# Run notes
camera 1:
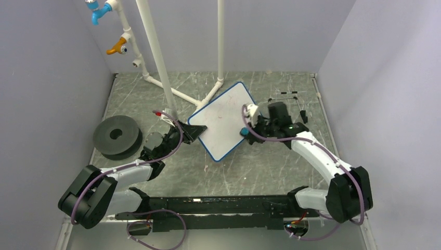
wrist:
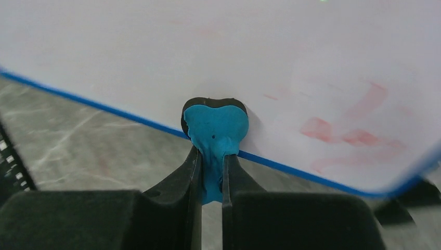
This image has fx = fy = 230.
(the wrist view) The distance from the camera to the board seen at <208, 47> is 0.12 m.
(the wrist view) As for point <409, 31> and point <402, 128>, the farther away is point <402, 128>.
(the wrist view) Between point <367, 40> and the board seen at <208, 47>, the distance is 0.08 m.
